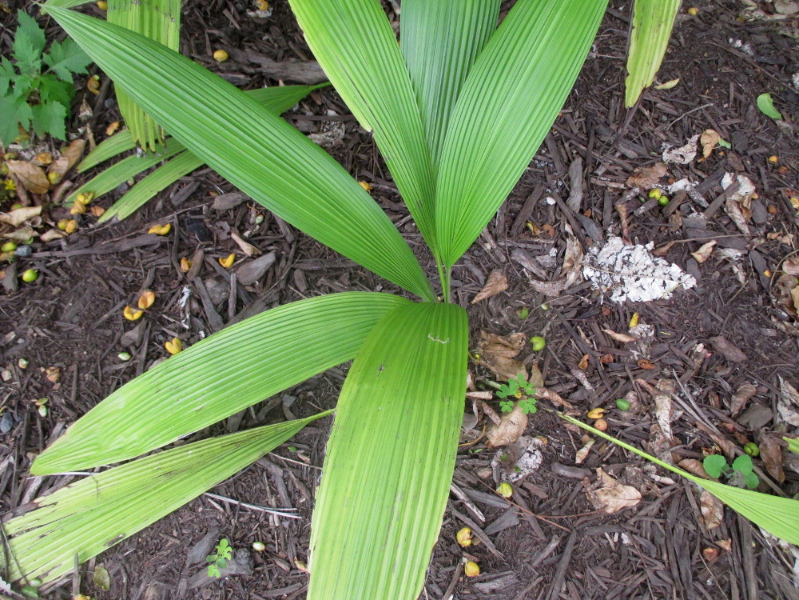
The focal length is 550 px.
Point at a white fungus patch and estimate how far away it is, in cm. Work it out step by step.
Pixel: (633, 272)
Endpoints: (585, 262), (694, 285)
Apparent span = sqrt((694 - 585)**2 + (285 - 262)**2) = 111 px
Physical span ~ 12.5 cm
Distance from the camera = focal length * physical span / apparent span = 550 * 12.5 / 111 = 61.9 cm
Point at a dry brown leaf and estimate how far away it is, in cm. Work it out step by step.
Pixel: (502, 354)
Endpoints: (480, 331), (526, 379)
Apparent span = sqrt((526 - 480)**2 + (379 - 331)**2) = 66 px
Physical span ~ 7.2 cm
Distance from the camera = focal length * physical span / apparent span = 550 * 7.2 / 66 = 60.0 cm
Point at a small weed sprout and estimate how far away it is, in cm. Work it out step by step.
Pixel: (733, 471)
Endpoints: (702, 461), (759, 479)
Apparent span = sqrt((759 - 702)**2 + (479 - 461)**2) = 60 px
Physical span ~ 6.1 cm
Distance from the camera = focal length * physical span / apparent span = 550 * 6.1 / 60 = 55.9 cm
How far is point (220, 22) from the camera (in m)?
0.70
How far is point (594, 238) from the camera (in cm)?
63.4
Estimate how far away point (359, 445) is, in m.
0.36
